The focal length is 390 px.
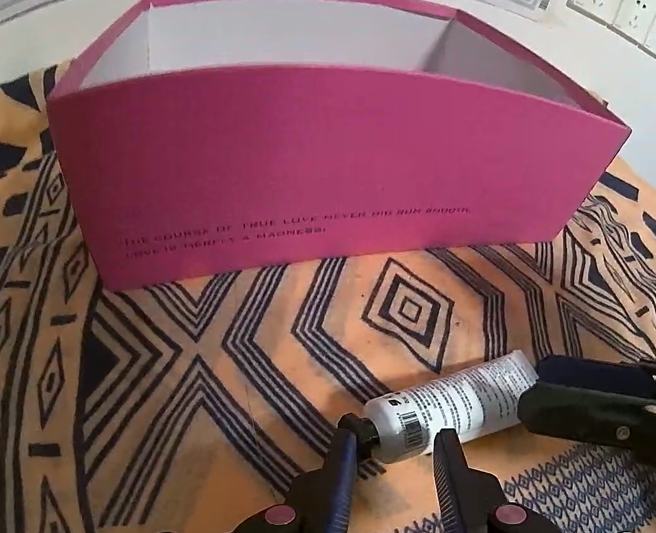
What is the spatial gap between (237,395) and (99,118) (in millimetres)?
119

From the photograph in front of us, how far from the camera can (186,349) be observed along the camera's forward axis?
6.36 inches

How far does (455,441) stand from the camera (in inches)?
3.93

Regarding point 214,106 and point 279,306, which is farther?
point 279,306

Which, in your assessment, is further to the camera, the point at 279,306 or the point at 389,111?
the point at 279,306

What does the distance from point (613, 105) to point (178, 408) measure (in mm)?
686

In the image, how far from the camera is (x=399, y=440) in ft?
0.391

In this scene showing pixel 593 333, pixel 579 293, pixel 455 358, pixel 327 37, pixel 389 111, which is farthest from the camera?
pixel 327 37

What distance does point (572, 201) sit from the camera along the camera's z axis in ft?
0.724

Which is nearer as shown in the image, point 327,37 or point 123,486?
point 123,486

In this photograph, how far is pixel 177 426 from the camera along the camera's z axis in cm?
13.6

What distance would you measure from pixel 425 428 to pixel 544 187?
0.533 ft

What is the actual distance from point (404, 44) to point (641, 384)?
359mm

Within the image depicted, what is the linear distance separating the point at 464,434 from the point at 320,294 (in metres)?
0.095

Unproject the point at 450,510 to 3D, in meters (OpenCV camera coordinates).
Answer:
(0.028, 0.057, 0.076)

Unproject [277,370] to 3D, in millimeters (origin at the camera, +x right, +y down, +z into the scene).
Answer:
(-22, 42, 159)

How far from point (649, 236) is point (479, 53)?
242 millimetres

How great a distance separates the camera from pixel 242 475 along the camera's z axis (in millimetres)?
126

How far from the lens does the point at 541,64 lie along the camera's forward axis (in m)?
0.239

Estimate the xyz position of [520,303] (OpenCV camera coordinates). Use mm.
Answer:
(108, 18, 202)

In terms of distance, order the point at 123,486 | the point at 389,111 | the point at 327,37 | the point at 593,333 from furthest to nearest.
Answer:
the point at 327,37 > the point at 593,333 > the point at 389,111 > the point at 123,486

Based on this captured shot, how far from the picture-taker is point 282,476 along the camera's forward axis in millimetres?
127

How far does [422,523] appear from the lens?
0.117 m
